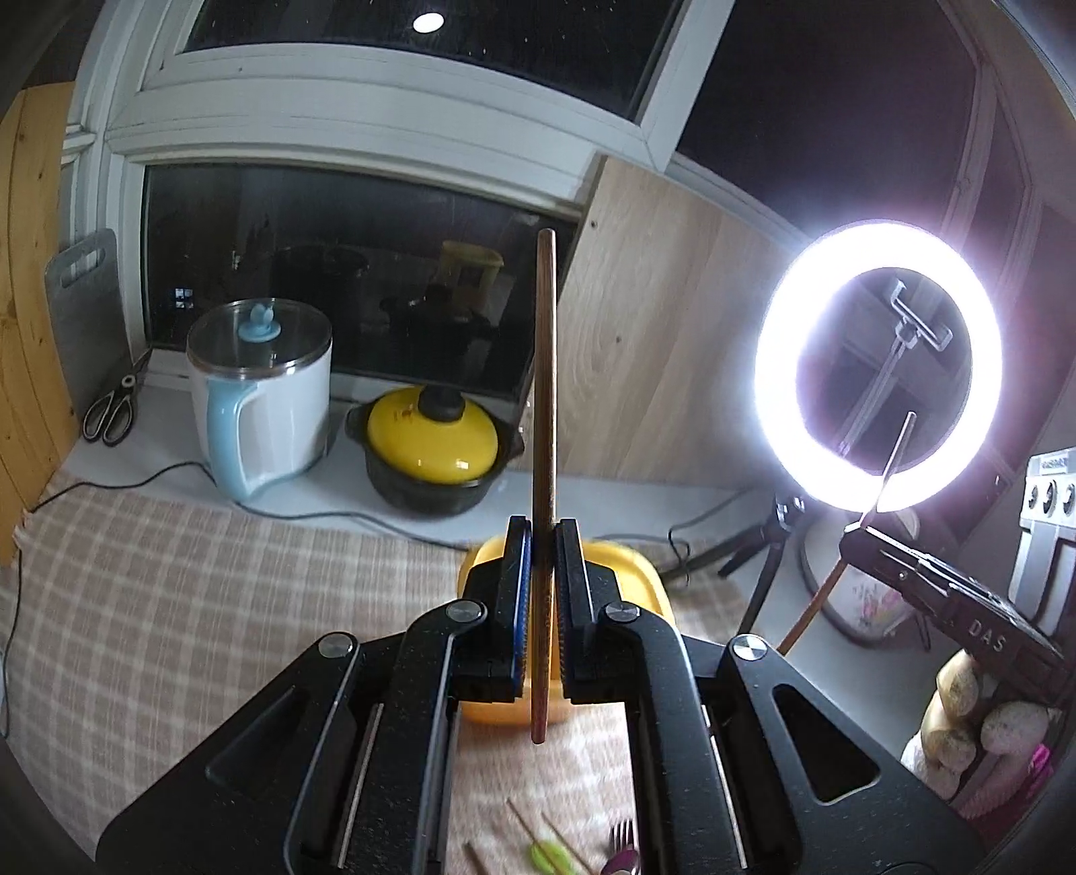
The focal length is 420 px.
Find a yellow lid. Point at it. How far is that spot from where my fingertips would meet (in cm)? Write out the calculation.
Where the fingertips would meet: pixel (538, 534), depth ≈ 13.1 cm
Yellow lid: pixel (454, 447), depth ≈ 40.6 cm
Ahead = object depth - fingertip depth = 40.6 - 13.1 = 27.5 cm
Right of the fingertips ≈ -8.4 cm
Down from the fingertips ≈ -1.3 cm
Total distance = √(ahead² + right² + down²) = √(27.5² + (-8.4)² + (-1.3)²) = 28.8 cm
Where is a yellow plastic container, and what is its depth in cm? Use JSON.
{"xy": [637, 578], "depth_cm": 29.3}
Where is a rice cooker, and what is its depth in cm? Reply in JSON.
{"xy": [255, 357], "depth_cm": 31.8}
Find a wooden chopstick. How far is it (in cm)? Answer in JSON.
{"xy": [543, 499], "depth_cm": 11.3}
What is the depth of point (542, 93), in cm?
33.5
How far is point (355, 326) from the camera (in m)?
0.516
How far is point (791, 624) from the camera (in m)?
0.460
